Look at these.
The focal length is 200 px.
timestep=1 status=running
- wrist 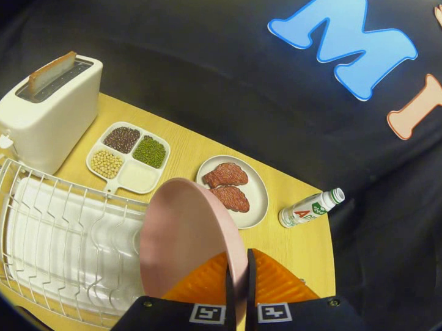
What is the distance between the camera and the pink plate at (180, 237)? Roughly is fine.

Approximately 22 centimeters

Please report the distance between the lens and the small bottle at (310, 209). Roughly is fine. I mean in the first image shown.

Approximately 44 centimeters

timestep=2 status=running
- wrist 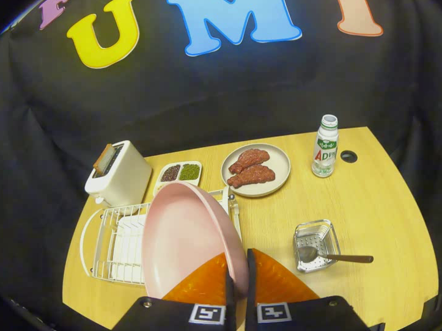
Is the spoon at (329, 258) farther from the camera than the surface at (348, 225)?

Nope

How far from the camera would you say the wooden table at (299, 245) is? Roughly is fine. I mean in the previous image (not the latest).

Approximately 51 centimeters

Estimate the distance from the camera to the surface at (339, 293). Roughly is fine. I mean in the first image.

Approximately 65 centimeters

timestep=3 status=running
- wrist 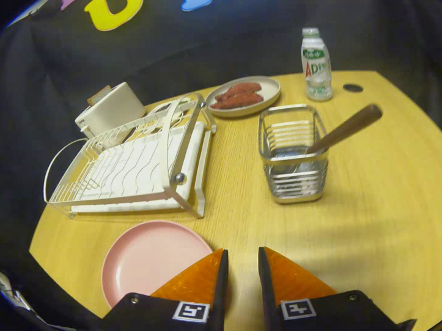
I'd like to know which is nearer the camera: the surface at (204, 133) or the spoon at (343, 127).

The spoon at (343, 127)

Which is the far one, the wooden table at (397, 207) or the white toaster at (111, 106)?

The white toaster

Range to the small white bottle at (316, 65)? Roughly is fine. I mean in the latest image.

Approximately 33 centimeters

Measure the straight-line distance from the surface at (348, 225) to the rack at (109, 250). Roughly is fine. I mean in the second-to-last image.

Approximately 66 centimeters

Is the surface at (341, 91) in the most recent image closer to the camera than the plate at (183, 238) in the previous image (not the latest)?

Nope

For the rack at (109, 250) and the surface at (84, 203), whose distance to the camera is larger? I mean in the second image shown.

The surface at (84, 203)

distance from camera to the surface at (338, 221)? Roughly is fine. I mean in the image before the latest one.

Approximately 39 centimeters

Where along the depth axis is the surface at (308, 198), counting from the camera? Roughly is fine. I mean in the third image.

Approximately 23 centimeters

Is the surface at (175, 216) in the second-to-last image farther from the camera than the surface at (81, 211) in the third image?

Nope

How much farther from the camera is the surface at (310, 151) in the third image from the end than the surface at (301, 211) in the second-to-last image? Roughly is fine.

18 centimeters

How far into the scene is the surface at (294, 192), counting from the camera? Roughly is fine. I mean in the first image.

Approximately 66 centimeters

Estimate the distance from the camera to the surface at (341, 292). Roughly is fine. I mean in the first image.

Approximately 65 centimeters

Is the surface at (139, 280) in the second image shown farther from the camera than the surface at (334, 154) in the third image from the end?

Nope

